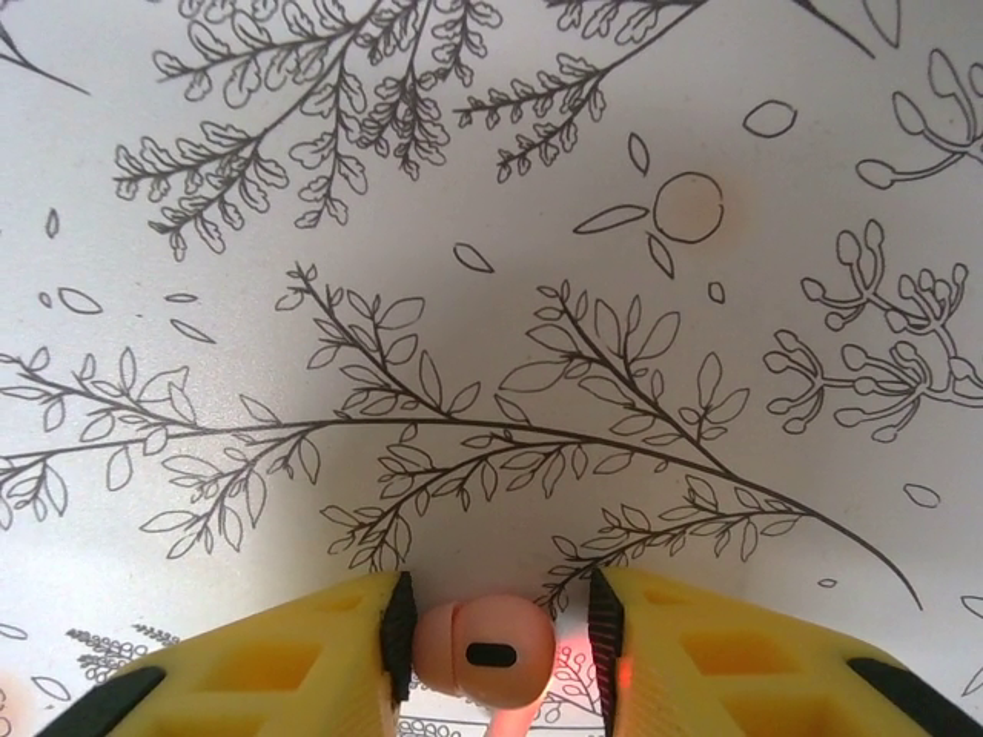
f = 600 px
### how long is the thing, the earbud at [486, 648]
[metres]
Probably 0.021 m.

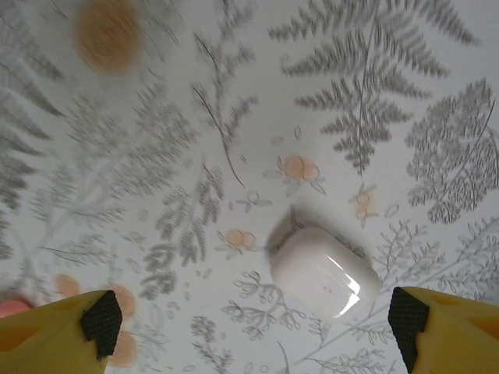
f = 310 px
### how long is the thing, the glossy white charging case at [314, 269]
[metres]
Probably 0.059 m.

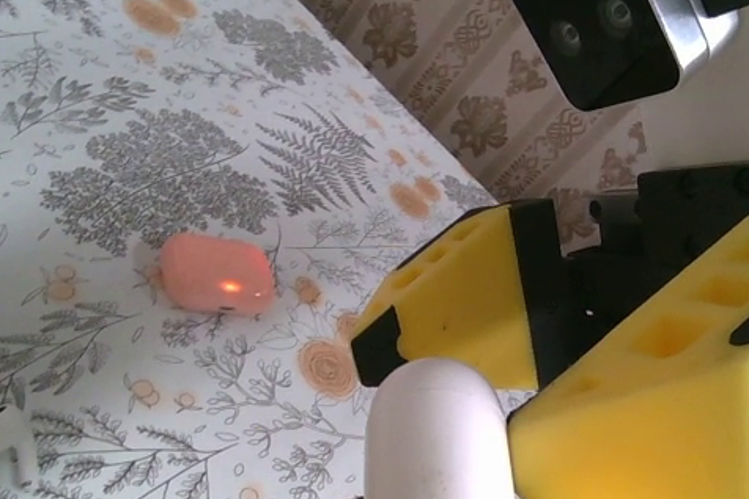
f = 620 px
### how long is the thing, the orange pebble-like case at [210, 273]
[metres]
Probably 0.058 m.

